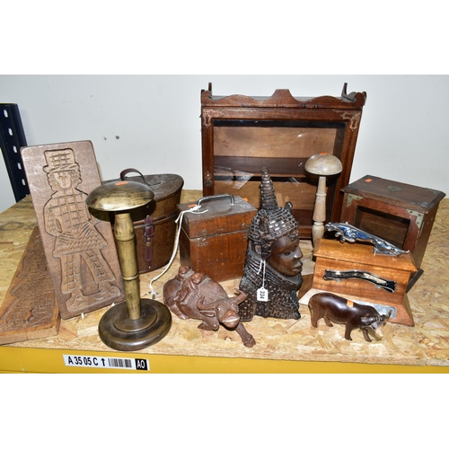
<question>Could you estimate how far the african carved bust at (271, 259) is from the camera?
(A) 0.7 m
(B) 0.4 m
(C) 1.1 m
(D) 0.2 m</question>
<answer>(C)</answer>
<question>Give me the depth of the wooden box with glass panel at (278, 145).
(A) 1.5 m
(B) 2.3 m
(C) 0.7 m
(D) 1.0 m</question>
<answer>(A)</answer>
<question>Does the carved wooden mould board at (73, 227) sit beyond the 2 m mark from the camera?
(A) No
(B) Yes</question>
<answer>(A)</answer>
